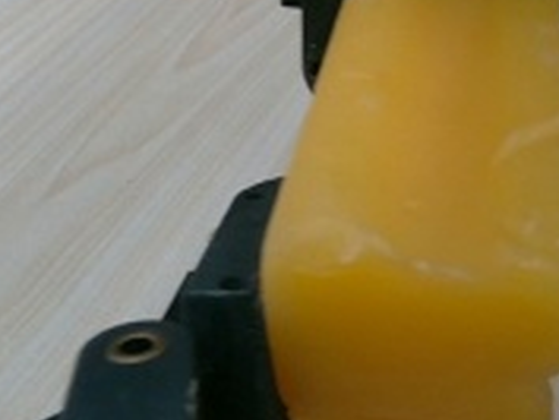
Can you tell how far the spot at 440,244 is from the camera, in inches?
Maybe 2.5 inches.
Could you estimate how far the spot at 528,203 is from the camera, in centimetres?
The camera is 6.6 centimetres from the spot at 528,203.
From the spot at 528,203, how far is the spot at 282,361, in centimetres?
Best guess: 2.9 centimetres.
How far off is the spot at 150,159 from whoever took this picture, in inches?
About 10.6 inches from the camera.
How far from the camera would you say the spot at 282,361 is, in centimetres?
Estimated at 6.9 centimetres.
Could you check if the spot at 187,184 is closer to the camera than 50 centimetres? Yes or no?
yes
